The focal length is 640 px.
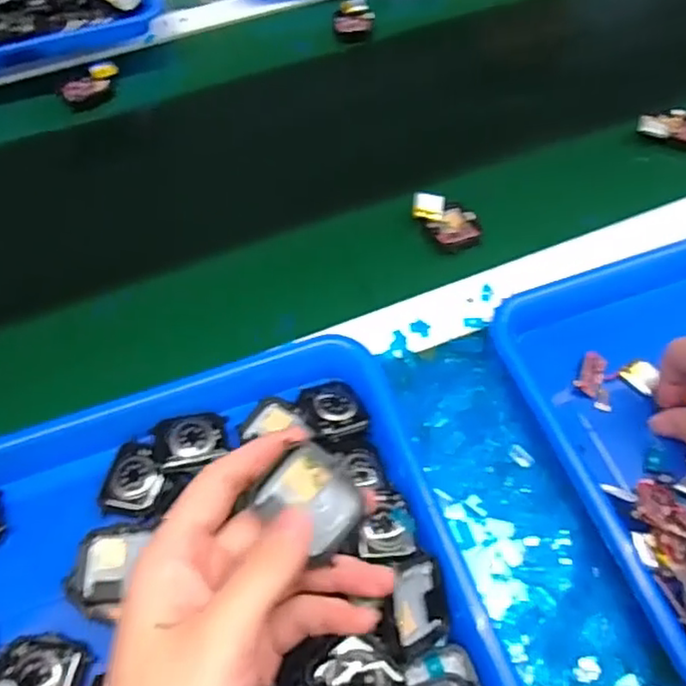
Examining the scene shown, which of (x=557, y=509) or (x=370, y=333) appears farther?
(x=370, y=333)

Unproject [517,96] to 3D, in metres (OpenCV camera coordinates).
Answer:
(0.325, -0.461, 1.157)

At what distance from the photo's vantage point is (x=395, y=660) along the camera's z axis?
1.053 feet

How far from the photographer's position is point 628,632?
0.352 m

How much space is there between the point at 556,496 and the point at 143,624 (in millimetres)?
252

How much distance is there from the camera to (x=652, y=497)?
36.2cm

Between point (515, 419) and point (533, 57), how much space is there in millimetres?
913

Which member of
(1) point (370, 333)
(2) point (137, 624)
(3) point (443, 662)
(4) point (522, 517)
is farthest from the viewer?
(1) point (370, 333)

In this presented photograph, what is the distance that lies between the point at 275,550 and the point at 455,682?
144mm

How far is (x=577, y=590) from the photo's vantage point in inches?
14.27

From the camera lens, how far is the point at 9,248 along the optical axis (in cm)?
49.2

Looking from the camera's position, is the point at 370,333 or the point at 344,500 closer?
the point at 344,500

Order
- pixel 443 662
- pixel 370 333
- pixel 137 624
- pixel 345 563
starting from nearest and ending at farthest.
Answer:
pixel 137 624 → pixel 345 563 → pixel 443 662 → pixel 370 333

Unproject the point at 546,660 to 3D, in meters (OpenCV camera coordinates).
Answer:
(0.105, 0.163, 0.345)

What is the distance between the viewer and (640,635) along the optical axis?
1.153ft

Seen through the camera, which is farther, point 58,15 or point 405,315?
point 58,15

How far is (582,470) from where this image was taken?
1.207 feet

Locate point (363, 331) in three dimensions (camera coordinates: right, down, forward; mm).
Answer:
(14, -9, 447)

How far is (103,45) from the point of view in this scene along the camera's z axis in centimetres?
60.3

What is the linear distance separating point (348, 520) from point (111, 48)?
1.799 ft

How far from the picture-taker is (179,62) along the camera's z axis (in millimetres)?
623

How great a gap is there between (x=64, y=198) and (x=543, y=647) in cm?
47.3

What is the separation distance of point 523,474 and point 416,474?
71 millimetres
